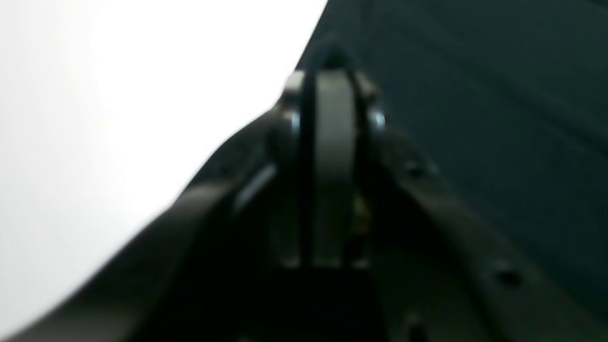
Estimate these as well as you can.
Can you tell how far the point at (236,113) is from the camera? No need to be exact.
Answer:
225 mm
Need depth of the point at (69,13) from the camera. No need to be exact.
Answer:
219 mm
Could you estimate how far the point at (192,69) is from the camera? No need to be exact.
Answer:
228 mm
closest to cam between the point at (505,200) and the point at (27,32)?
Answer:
the point at (27,32)
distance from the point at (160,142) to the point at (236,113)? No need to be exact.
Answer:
39 mm
